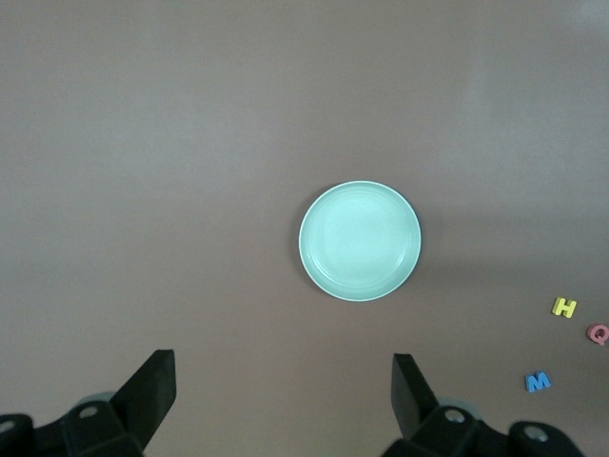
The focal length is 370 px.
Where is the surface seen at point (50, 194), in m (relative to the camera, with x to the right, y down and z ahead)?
(-0.429, -0.063, 0.611)

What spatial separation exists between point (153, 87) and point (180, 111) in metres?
0.056

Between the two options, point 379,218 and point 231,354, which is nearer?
point 379,218

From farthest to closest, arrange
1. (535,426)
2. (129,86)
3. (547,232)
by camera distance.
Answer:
(547,232) > (129,86) > (535,426)

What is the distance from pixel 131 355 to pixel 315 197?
16.97 inches

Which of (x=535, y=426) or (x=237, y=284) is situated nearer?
(x=535, y=426)

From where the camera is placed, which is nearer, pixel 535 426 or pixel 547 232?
pixel 535 426

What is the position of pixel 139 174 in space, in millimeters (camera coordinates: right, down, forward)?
(-278, -96, 608)

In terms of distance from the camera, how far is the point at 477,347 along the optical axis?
25.79 inches

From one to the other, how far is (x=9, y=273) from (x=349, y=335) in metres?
0.599

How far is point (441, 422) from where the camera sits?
0.102m

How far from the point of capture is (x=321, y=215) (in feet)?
2.007

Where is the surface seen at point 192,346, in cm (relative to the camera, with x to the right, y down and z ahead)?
(-20.4, 20.1, 65.3)

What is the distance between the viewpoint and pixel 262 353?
655 millimetres

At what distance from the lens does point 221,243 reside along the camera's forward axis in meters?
0.626

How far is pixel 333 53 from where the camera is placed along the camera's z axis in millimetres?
581

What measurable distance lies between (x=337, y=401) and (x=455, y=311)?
10.49 inches

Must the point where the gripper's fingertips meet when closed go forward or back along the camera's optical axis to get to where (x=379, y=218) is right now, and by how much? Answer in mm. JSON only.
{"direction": "forward", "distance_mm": 451}

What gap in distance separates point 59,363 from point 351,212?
585mm

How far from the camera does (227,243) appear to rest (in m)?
0.626

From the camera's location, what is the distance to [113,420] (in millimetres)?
101

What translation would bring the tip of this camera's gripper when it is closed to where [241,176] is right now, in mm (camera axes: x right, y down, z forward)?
(-99, -155, 445)

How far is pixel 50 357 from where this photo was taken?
65.4cm

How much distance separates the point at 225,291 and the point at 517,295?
508 millimetres

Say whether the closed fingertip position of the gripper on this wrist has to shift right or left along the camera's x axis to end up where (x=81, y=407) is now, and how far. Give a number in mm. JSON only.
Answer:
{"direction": "left", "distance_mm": 54}

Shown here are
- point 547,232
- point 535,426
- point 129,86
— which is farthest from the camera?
point 547,232

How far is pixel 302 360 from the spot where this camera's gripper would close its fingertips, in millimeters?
520
